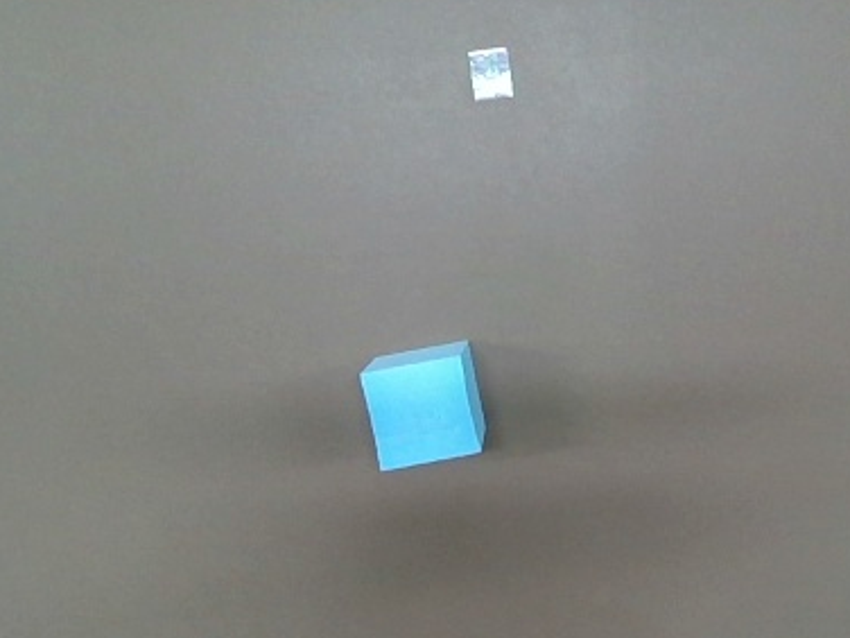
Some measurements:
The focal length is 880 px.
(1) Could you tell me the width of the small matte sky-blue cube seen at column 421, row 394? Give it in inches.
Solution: The real width of the small matte sky-blue cube seen at column 421, row 394 is roughly 2.6 in.
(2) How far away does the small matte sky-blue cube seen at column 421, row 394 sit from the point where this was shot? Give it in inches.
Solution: The estimated depth of the small matte sky-blue cube seen at column 421, row 394 from the camera is 20.1 in.
